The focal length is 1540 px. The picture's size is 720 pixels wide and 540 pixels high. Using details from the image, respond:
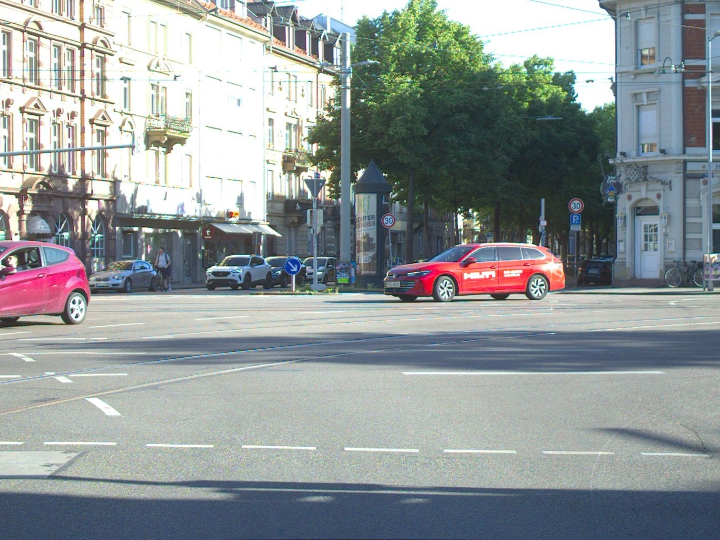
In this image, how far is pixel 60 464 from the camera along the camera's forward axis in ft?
32.5

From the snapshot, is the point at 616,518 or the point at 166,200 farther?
the point at 166,200

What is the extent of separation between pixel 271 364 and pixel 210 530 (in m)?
9.89

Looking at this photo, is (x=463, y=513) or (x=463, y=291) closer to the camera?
(x=463, y=513)

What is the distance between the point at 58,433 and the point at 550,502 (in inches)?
165

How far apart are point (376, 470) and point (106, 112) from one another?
216ft

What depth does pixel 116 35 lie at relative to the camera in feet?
246

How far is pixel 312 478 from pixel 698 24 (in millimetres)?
50713

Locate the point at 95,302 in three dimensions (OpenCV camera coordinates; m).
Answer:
(-4.66, 0.57, 27.11)

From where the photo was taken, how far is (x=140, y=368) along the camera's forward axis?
57.3ft

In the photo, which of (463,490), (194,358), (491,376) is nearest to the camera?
(463,490)

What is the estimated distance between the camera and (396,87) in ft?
222

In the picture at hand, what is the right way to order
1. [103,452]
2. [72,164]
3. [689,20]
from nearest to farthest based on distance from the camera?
[103,452], [689,20], [72,164]

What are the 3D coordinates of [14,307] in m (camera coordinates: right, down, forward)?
(-5.68, 0.61, 25.29)

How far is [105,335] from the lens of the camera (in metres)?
23.7

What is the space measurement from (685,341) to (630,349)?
6.44 feet

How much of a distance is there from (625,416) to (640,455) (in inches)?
91.5

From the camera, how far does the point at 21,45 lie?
66733 millimetres

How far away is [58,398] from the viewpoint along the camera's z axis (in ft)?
46.2

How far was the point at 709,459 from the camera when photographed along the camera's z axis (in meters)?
10.9

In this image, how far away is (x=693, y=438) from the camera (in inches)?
469

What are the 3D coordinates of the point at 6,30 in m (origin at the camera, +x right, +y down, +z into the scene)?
(-15.10, -10.13, 65.56)

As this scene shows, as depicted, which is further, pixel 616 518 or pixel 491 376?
pixel 491 376
